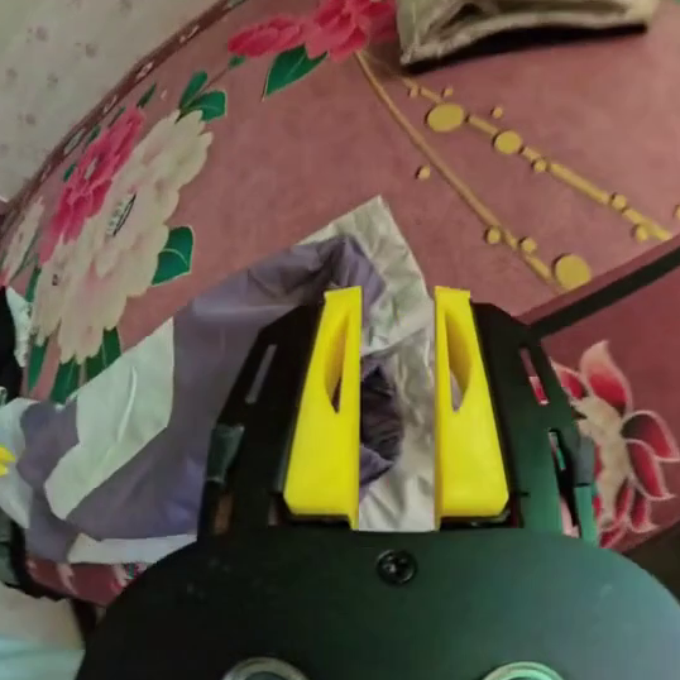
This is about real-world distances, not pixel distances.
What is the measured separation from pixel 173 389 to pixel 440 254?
41.3cm

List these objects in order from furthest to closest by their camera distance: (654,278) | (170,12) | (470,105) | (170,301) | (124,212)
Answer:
(170,12)
(124,212)
(170,301)
(470,105)
(654,278)

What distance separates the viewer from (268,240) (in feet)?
1.686

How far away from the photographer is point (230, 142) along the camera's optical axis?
0.659 metres

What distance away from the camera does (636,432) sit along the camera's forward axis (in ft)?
0.854

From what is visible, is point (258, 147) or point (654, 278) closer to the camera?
point (654, 278)

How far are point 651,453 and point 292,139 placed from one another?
2.271 feet

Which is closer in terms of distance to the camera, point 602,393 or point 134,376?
point 602,393

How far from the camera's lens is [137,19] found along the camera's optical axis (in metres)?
1.192

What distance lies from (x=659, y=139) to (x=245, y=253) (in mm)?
618

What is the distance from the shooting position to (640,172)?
11.49 inches

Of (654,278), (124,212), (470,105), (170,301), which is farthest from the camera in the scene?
(124,212)

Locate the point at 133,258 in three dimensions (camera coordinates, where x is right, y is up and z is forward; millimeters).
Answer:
(-453, 162, 691)

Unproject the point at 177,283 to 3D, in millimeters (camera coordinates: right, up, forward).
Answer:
(-286, 91, 584)

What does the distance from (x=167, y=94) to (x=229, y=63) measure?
1.022ft

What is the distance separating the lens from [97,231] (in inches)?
33.35

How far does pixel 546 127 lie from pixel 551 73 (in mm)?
125

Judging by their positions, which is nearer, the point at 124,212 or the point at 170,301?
the point at 170,301

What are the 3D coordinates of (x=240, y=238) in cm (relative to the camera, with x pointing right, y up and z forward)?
(-16.3, 15.9, 54.3)

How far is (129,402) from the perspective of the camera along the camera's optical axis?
53.3 cm

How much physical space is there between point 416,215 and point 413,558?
0.420 metres

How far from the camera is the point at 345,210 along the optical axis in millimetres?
465

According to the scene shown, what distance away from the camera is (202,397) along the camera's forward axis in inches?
18.17
